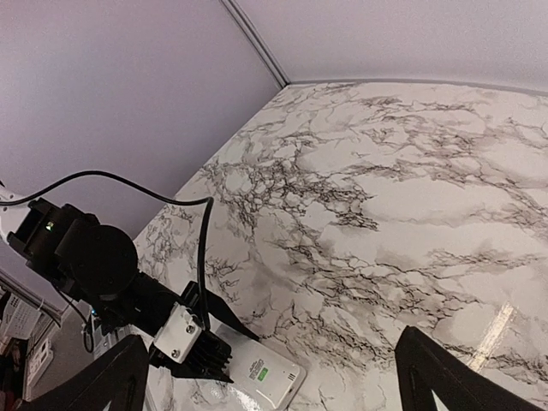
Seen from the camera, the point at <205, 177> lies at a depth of 71 cm.
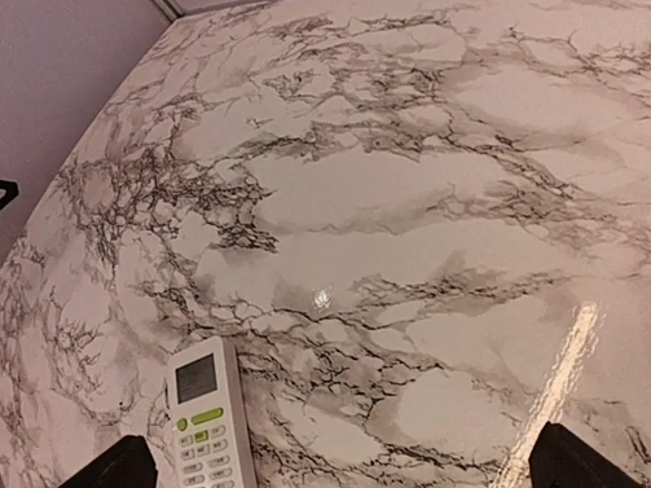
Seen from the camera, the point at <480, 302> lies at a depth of 23 cm.
